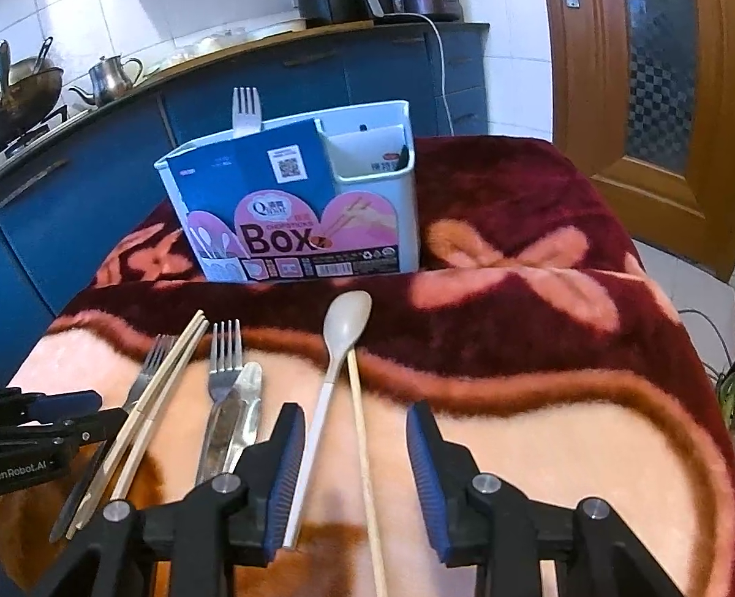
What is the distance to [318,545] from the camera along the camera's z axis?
13.3 centimetres

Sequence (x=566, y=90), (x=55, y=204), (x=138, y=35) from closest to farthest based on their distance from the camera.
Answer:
1. (x=55, y=204)
2. (x=138, y=35)
3. (x=566, y=90)

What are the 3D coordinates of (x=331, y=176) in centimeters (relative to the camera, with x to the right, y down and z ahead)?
(-2.2, -7.7, 22.7)

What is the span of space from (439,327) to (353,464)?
0.098 meters

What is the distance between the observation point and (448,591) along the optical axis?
11.0 cm

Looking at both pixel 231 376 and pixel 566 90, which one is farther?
pixel 566 90

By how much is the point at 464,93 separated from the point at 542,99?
316 mm

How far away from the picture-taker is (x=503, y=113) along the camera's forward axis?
4.457ft

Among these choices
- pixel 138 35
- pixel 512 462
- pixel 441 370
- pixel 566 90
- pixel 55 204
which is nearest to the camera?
pixel 512 462

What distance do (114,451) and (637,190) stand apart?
1559 mm

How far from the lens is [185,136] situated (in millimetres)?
635

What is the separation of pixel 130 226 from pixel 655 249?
1.684 metres

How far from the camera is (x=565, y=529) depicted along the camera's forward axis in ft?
0.206

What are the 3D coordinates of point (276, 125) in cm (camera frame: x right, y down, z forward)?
(-7.0, -13.8, 26.9)

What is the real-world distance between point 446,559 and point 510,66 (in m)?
1.594

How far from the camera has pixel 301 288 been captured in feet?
0.899

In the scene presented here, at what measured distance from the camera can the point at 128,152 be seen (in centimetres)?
55.8

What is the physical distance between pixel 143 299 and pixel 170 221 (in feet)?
0.560

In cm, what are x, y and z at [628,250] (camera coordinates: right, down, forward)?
(22.9, -4.5, 27.0)

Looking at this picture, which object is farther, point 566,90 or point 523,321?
point 566,90

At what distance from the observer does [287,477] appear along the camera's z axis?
0.086m

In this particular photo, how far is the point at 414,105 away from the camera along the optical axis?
1071 millimetres

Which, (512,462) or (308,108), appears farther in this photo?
(308,108)
